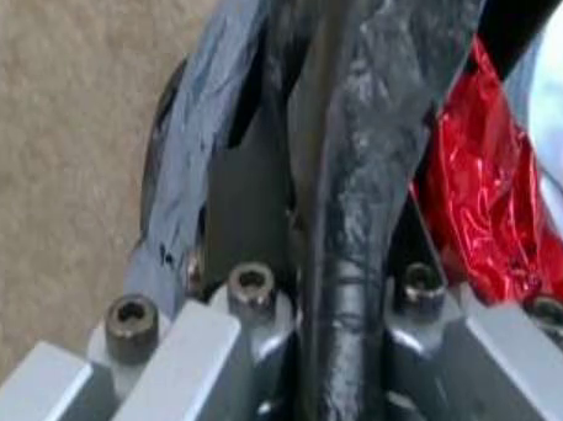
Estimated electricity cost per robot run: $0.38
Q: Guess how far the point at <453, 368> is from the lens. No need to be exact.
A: 9cm
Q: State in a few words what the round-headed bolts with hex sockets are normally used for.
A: fastening parts together
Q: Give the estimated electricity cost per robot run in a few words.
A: $0.38 per run
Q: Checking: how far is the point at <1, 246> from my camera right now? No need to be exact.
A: 33cm
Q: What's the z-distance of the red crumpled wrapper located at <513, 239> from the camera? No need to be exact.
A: 16cm
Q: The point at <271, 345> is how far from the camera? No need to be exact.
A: 9cm
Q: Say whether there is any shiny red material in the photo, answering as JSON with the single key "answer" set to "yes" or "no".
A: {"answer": "yes"}
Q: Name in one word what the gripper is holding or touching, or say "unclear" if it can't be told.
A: unclear
